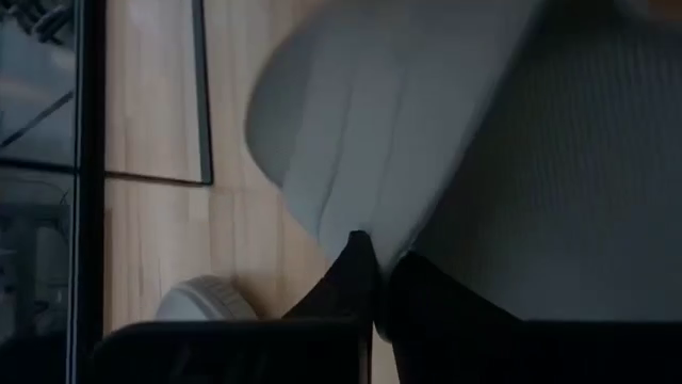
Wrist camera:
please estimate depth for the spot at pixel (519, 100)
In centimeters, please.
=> 12.4 cm
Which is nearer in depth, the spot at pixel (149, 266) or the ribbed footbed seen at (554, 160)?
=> The ribbed footbed seen at (554, 160)
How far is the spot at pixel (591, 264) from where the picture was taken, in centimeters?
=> 11.4 cm
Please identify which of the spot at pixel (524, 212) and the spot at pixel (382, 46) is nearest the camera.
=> The spot at pixel (524, 212)
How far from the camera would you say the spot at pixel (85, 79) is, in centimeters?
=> 33.1 cm
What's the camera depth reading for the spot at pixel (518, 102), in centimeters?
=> 12.5 cm
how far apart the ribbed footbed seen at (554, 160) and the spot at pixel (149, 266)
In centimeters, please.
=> 27.0 cm
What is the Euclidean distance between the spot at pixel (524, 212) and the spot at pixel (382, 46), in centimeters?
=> 9.3 cm
